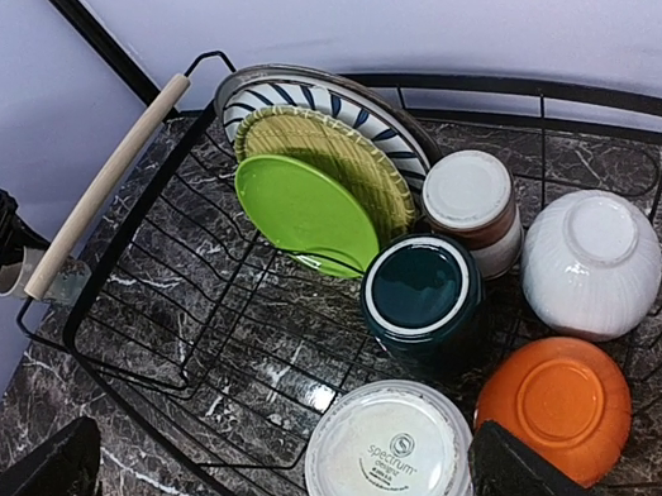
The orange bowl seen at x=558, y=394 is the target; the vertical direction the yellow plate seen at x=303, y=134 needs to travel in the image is down.
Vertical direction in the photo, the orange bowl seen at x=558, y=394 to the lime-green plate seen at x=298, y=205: up.
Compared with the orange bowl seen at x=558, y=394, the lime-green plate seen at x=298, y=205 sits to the left in the photo.
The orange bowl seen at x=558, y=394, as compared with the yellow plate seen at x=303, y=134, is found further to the right in the image.
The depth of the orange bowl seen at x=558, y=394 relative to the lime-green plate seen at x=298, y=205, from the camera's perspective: closer.
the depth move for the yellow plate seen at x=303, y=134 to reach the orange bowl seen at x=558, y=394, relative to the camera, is closer
